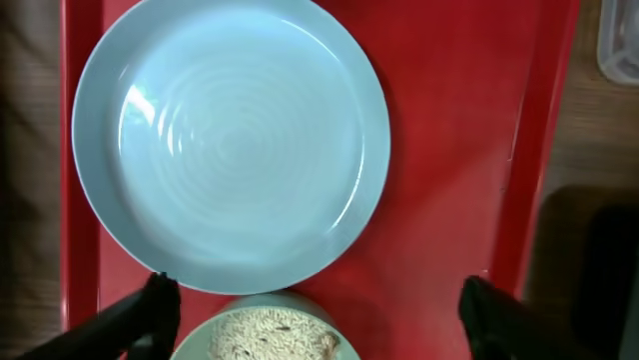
**Question:** Compute the depth of the round pale blue plate located at (235, 140) in camera coordinates. Answer in a sentence.
**Answer:** The camera sees the round pale blue plate located at (235, 140) at a depth of 20.8 cm.

**Question:** Estimate the distance from the camera to the surface at (353, 185). Answer in a sentence.
**Answer:** The distance between the lens and the surface at (353, 185) is 21.0 cm.

**Question:** What's the camera depth reading for the surface at (62, 329)? Tell me briefly.
**Answer:** The depth of the surface at (62, 329) is 21.0 cm.

**Question:** What's the distance from my viewpoint to the surface at (365, 87)? Answer in a sentence.
**Answer:** The camera sees the surface at (365, 87) at a depth of 19.8 cm.

**Question:** What's the depth to the surface at (401, 284)? Answer in a sentence.
**Answer:** Looking through the camera, the surface at (401, 284) is about 22.8 cm away.

**Question:** Distance from the round pale blue plate located at (235, 140) to the surface at (365, 87)? Answer in a sentence.
**Answer:** The 3D distance between the surface at (365, 87) and the round pale blue plate located at (235, 140) comes to 8.9 cm.

**Question:** What depth would a depth sensor at the camera report for the surface at (447, 206)? Answer in a sentence.
**Answer:** The surface at (447, 206) appears at a camera distance of 22.2 cm.

